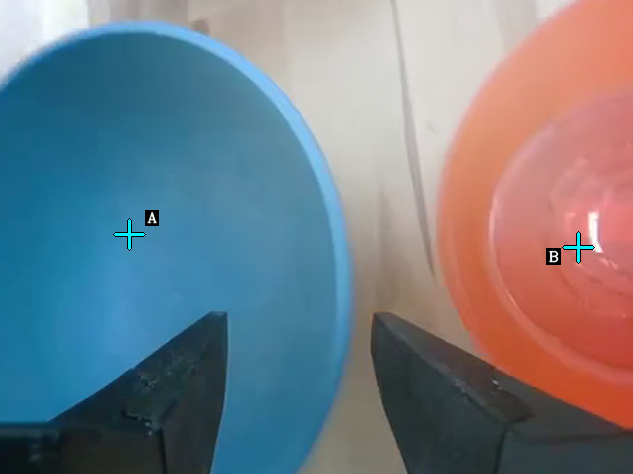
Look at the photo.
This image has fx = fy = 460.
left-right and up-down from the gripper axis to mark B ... Right by 4 inches, up by 0 inches
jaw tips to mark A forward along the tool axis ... 3 inches
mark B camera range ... 6 inches
